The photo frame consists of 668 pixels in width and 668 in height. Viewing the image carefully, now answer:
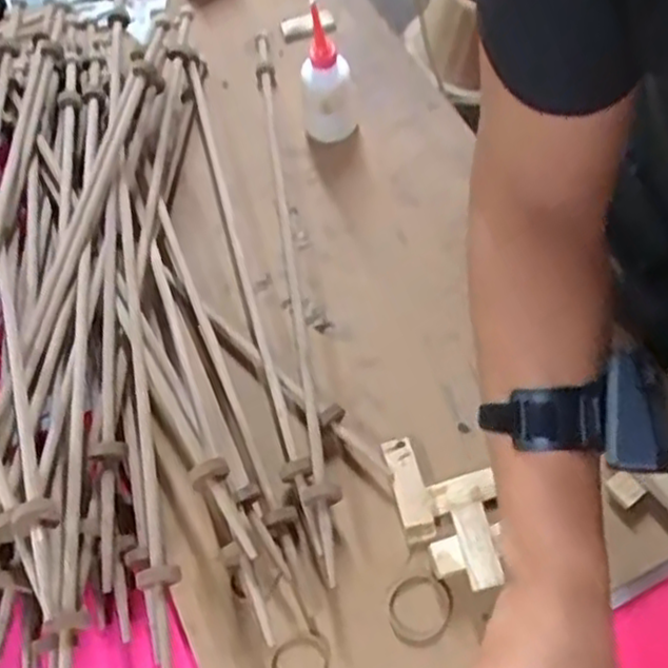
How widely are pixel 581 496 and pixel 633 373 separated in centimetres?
7.7

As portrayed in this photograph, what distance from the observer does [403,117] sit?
0.891 meters

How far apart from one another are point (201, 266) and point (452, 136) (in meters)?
0.326

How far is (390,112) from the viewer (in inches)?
35.10

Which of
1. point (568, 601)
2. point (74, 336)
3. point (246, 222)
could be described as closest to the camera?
point (568, 601)

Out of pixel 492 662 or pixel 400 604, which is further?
pixel 400 604

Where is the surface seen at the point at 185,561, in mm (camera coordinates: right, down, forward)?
(-127, 195, 662)

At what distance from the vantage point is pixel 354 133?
86.2 cm

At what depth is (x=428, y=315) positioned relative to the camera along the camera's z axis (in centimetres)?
76.7

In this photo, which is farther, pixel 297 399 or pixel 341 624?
pixel 297 399

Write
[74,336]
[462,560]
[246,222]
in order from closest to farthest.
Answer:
[462,560], [74,336], [246,222]

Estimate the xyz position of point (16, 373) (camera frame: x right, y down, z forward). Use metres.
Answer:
(-0.277, 0.035, 0.677)

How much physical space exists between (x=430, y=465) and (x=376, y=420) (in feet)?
0.213

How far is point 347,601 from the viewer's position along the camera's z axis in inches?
25.55

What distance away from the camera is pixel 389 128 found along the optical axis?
88.3 cm

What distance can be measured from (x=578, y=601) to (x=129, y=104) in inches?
24.21

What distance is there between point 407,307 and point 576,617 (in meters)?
0.403

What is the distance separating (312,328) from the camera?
2.514 ft

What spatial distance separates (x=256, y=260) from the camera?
2.614 feet

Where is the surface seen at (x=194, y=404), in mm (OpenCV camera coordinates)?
(-124, 62, 684)

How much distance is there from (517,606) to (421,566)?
23.0 cm

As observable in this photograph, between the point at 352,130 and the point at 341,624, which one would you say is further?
the point at 352,130

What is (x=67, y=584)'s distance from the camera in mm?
589
